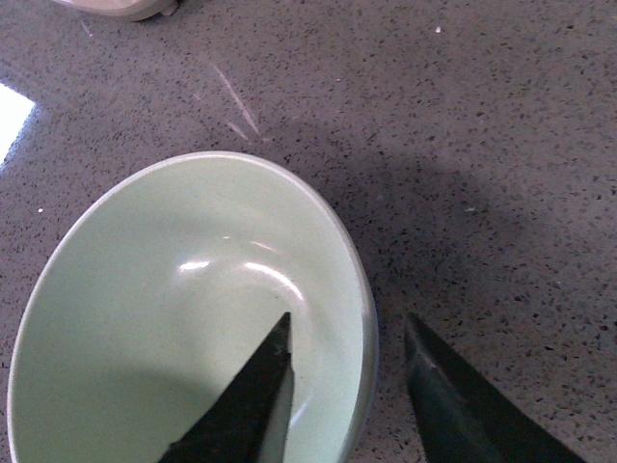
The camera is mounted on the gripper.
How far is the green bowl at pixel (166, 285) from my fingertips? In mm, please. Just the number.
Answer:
108
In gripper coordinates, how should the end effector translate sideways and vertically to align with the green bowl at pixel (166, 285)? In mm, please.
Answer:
75 to the left / 40 down
